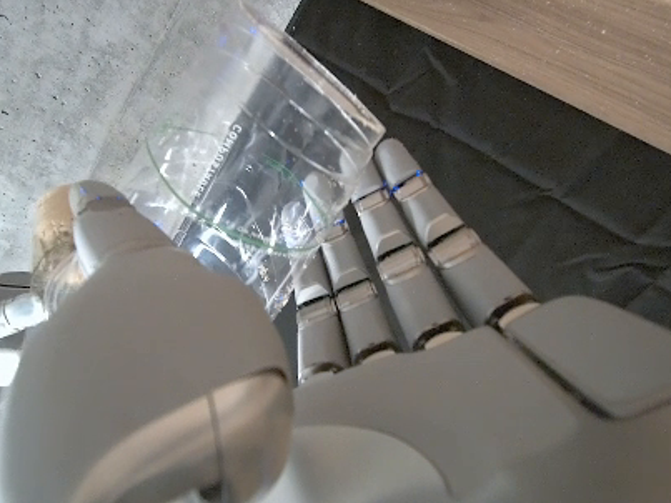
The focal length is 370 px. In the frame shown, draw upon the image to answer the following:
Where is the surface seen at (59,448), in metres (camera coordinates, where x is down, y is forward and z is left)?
(0.022, 0.043, 0.034)

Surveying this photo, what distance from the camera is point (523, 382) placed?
6.4 cm

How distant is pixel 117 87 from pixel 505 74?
0.73 metres

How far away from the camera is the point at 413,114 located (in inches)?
22.26

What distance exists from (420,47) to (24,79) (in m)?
0.73

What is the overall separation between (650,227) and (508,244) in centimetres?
11.8

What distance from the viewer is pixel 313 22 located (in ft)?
2.65

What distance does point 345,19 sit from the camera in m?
0.74

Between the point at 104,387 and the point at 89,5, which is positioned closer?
the point at 104,387

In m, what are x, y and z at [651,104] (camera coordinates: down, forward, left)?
(-0.109, 0.320, -0.256)

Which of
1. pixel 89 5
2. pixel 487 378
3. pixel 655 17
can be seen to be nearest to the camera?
pixel 487 378

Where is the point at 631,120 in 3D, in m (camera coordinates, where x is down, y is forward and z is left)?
(-0.110, 0.360, -0.271)

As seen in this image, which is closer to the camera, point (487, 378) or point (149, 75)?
point (487, 378)

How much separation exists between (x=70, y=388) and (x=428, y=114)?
563 millimetres

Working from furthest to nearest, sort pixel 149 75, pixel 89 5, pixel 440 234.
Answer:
pixel 149 75 → pixel 89 5 → pixel 440 234

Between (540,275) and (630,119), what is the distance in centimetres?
15.1

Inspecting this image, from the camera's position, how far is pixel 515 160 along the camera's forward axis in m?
0.45

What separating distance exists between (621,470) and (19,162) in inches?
39.98

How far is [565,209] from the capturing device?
403 mm

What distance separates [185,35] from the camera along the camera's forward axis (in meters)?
0.77

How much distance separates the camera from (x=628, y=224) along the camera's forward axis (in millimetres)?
366

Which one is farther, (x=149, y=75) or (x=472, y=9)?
(x=149, y=75)

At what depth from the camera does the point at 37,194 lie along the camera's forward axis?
2.631ft
